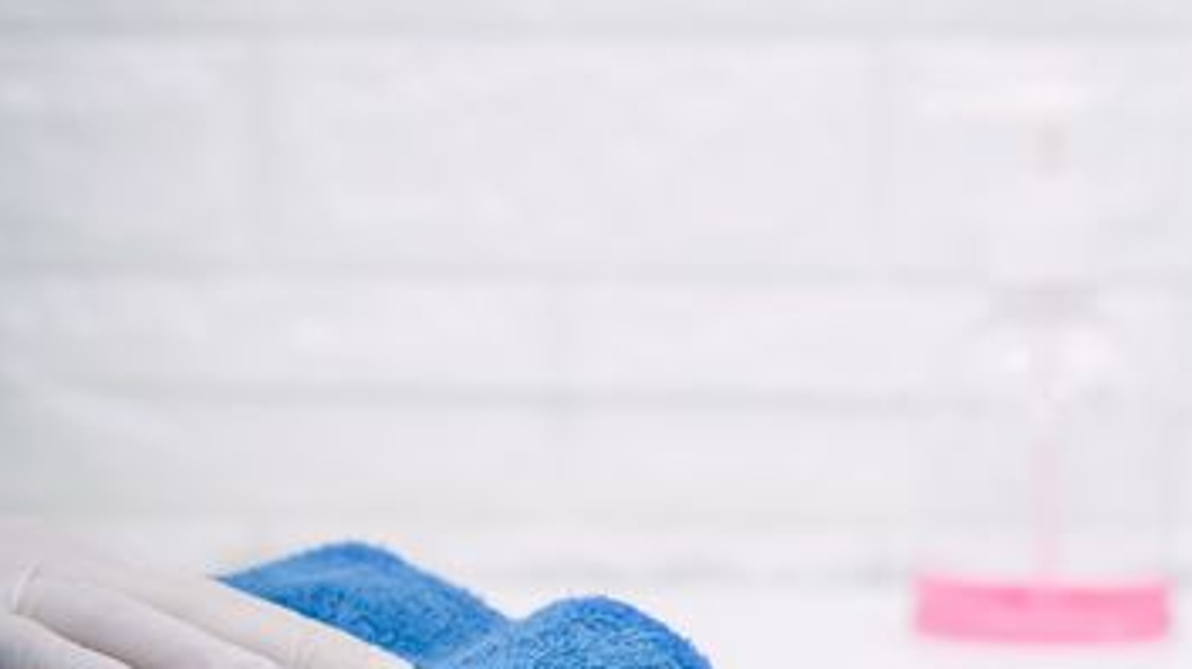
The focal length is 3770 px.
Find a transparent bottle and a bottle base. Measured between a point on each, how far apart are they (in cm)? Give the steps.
Transparent bottle: pixel (1045, 447), depth ≈ 136.1 cm
Bottle base: pixel (1041, 609), depth ≈ 129.5 cm
Gap in the image plane ≈ 5.8 cm
Depth gap = 136.1 - 129.5 = 6.6 cm
Total distance = √(gap in the image plane² + depth gap²) = √(5.8² + 6.6²) = 8.8 cm
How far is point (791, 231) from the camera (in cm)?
139.8
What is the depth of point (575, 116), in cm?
139.8
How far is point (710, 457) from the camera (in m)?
1.408
